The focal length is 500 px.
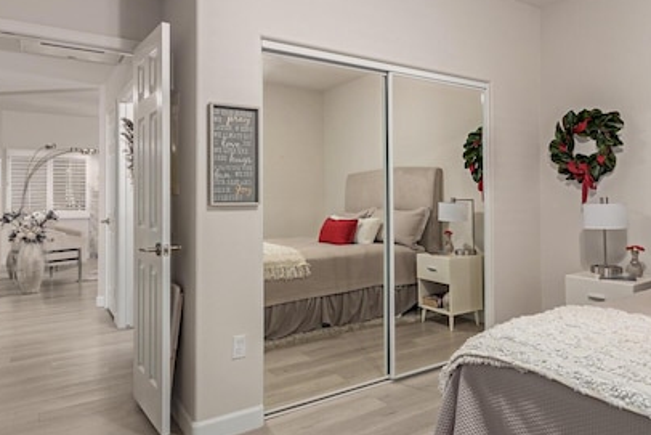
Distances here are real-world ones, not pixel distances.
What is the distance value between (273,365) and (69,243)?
554 cm

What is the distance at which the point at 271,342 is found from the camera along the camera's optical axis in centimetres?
305

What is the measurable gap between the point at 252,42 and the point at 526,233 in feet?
8.36

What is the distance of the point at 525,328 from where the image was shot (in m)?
1.80

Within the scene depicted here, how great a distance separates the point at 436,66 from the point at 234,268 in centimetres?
190

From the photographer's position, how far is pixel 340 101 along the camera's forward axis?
3.13 m

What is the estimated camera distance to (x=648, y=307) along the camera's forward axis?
218cm

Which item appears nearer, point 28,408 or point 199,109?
point 199,109

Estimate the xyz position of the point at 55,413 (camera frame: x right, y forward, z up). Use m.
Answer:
(-1.49, 3.11, -1.09)

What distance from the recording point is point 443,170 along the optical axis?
11.3 ft

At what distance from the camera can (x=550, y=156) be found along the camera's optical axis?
3.73 m

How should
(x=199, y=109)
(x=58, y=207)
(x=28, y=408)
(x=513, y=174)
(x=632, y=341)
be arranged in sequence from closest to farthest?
(x=632, y=341) < (x=199, y=109) < (x=28, y=408) < (x=513, y=174) < (x=58, y=207)

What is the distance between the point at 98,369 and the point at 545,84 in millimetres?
4006

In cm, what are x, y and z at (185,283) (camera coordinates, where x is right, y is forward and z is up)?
(-71, 274, -33)

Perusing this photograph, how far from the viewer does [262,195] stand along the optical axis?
2792 mm

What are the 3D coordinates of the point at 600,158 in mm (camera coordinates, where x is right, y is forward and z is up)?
(1951, 3355, 419)

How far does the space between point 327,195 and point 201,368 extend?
3.96ft

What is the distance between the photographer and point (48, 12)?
9.49 ft

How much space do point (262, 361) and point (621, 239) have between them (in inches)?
103

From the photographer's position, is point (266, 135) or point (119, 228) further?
point (119, 228)

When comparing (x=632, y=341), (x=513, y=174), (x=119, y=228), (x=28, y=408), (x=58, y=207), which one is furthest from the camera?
(x=58, y=207)

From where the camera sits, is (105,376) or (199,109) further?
(105,376)

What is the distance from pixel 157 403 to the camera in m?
2.71
